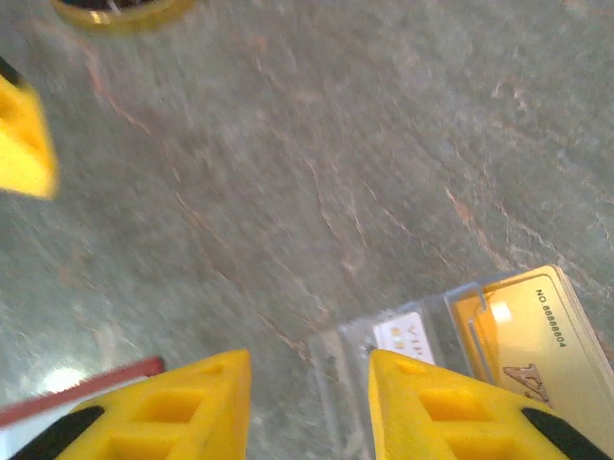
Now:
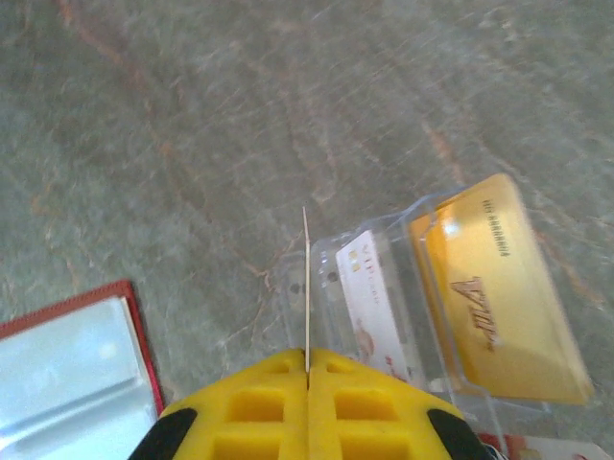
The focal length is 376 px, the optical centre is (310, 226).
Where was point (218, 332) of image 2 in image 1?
[254, 407]
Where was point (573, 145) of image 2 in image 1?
[590, 209]
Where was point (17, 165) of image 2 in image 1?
[47, 236]
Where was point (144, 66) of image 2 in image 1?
[173, 136]
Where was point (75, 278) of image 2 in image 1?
[105, 354]
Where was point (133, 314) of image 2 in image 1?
hidden
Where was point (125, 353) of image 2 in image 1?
hidden
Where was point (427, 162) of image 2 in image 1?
[452, 228]
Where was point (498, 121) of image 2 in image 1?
[517, 186]
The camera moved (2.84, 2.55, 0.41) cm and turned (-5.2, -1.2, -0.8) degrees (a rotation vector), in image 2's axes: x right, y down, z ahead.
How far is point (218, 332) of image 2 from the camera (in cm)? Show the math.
Match in image 1: (254, 407)
Lens distortion: small
Corrected for the turn = (254, 407) rotated by (5.2, 1.2, 0.8) degrees = (262, 365)
Disparity in x = 262 - 218 = 44 px
Pixels from centre = 262 - 310 = -48 px
Depth = (focal length · move right - pixels from centre · move ahead) / disparity = (376 · 2.84 - (-48) · 0.41) / 44 = (1067.84 - (-19.68)) / 44 = 1087.52 / 44 = 24.7 cm
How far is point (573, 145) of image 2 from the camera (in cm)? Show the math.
Match in image 1: (590, 209)
Lens distortion: small
Corrected for the turn = (590, 209) rotated by (5.2, 1.2, 0.8) degrees = (605, 178)
Disparity in y = 178 - 145 = 33 px
Pixels from centre = 178 - 226 = -48 px
Depth = (focal length · move down - pixels from centre · move ahead) / disparity = (376 · 2.55 - (-48) · 0.41) / 33 = (958.8 - (-19.68)) / 33 = 978.48 / 33 = 29.7 cm
